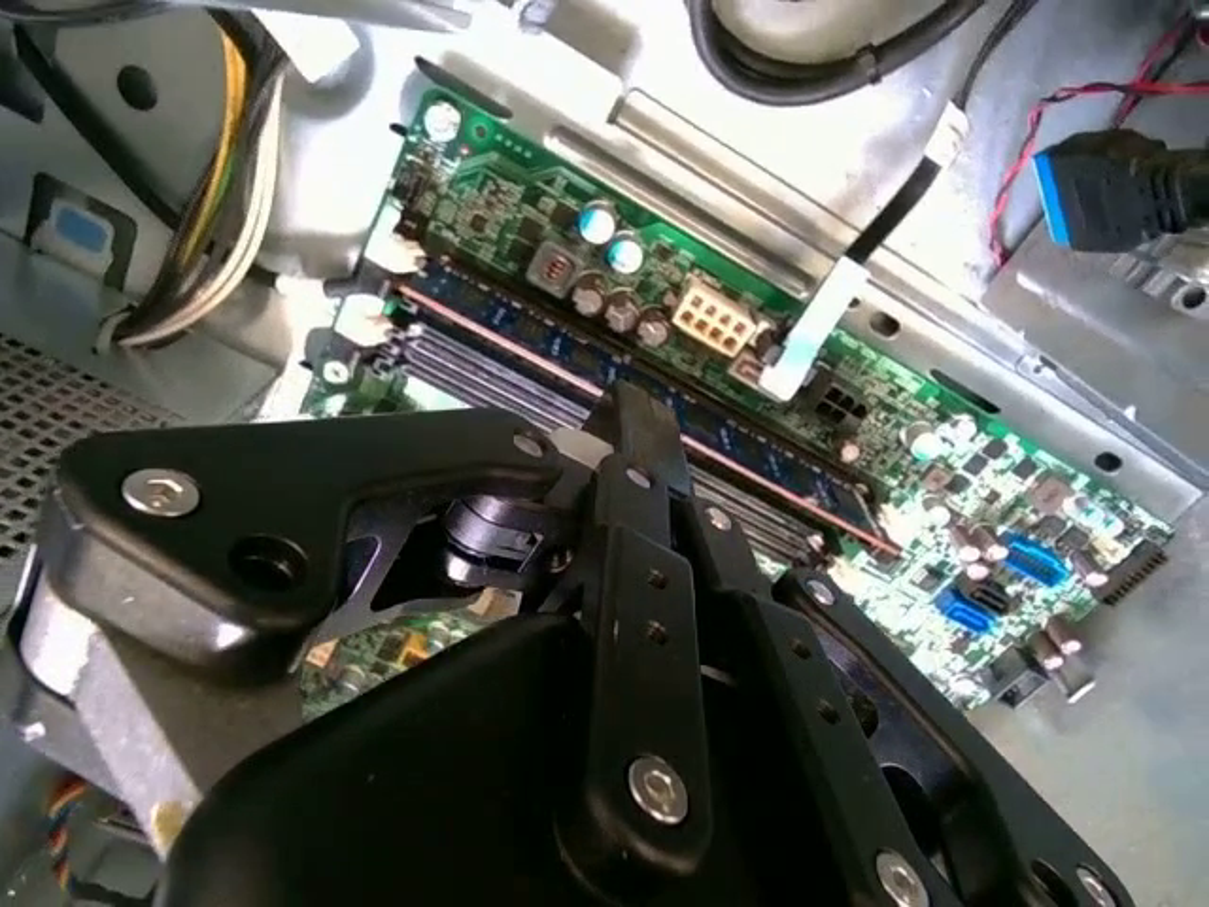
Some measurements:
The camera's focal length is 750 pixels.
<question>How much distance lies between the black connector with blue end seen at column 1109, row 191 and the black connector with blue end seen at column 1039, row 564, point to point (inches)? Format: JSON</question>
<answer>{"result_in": 4.7}</answer>
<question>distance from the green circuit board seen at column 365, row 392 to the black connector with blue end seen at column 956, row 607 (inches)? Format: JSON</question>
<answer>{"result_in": 7.4}</answer>
